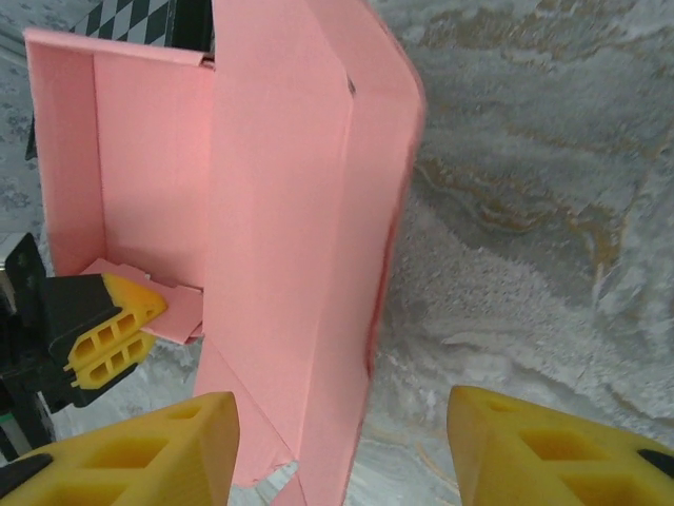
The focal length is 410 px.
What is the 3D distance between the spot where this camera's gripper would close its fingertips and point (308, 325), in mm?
50

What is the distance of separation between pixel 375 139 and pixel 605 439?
0.249 feet

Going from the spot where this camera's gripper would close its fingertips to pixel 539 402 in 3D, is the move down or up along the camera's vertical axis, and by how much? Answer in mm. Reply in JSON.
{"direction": "down", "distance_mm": 39}

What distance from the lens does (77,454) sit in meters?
0.066

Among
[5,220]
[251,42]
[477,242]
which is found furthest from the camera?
[5,220]

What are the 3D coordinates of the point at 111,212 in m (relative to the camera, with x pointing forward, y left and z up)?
(0.263, 0.146, 0.026)

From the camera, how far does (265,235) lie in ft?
0.532

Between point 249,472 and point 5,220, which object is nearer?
point 249,472

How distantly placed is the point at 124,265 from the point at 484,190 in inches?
9.15

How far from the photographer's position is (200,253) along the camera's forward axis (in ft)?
0.847

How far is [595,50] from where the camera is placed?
0.216 meters

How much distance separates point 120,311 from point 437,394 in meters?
0.185

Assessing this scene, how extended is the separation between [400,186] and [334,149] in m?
0.034

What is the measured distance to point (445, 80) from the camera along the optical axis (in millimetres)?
265

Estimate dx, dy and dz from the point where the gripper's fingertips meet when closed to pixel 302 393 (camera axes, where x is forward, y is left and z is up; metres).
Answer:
(0.056, 0.014, -0.015)

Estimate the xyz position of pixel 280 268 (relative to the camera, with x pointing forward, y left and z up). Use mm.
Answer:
(155, 22, -6)

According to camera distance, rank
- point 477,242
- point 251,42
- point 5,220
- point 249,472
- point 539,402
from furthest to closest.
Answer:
point 5,220 > point 477,242 > point 539,402 > point 249,472 > point 251,42

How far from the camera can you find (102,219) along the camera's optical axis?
0.872ft

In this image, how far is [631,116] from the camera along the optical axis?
0.202m

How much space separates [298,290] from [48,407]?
17.0cm

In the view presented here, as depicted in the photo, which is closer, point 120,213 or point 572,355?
point 572,355

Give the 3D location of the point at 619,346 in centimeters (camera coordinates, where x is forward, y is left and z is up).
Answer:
(18.9, -13.1, -4.3)

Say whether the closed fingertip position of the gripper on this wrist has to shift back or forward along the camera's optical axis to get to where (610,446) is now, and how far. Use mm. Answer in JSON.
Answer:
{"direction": "back", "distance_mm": 29}

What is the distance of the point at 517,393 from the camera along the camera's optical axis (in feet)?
0.690

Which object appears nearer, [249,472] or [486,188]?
[249,472]

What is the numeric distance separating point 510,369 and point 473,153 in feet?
0.411

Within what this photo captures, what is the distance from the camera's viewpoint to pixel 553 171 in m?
0.218
